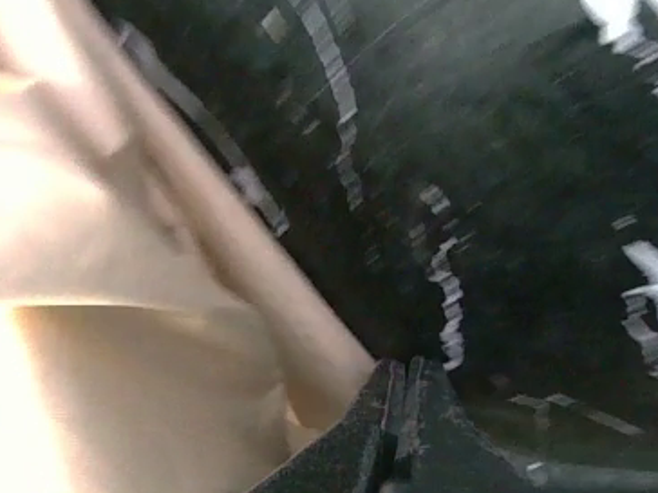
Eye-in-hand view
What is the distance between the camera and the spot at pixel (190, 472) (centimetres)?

Approximately 12.9 cm.

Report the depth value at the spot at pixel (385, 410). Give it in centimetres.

That's 11.1 cm.

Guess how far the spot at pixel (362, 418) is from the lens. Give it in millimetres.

I'd say 108 mm.

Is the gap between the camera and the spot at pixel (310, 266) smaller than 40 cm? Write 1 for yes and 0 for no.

1

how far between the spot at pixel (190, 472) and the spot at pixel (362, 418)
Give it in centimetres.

Roughly 3.6 cm in a straight line.

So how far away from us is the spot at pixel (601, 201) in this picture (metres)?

It's about 0.112 m away.

